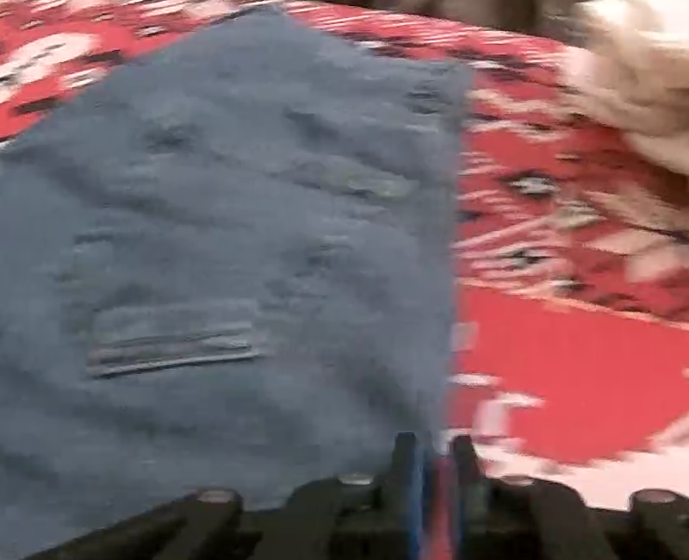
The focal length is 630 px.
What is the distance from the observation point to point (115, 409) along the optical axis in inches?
7.81

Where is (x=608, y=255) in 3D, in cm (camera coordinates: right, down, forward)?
(11.7, -1.1, 26.7)

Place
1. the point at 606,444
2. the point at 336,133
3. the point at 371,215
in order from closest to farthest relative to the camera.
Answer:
the point at 606,444 < the point at 371,215 < the point at 336,133

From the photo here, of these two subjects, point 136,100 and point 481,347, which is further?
point 136,100

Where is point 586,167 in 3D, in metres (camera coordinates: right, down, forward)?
(0.128, -0.061, 0.322)

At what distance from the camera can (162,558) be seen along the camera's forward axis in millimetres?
71

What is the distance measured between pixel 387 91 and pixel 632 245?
14.4 cm

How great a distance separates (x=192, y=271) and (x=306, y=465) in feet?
0.31

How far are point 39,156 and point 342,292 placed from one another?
0.18 metres

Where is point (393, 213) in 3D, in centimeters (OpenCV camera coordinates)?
(2.0, -2.7, 25.9)

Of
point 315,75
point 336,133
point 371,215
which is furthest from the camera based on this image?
point 315,75

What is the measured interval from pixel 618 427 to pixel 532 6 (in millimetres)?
1076

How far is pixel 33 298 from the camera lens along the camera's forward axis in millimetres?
233

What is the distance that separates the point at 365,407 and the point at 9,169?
223 millimetres

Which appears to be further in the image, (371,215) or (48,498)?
(371,215)

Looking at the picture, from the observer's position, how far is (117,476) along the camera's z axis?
0.18 meters

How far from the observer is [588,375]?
217 millimetres

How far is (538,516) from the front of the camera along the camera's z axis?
0.08 metres

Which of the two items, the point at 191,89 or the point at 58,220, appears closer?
the point at 58,220

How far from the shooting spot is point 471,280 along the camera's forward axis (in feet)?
0.84

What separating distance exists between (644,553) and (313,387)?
140mm

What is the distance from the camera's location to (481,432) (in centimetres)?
20.0

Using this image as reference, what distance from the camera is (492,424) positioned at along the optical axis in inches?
7.96
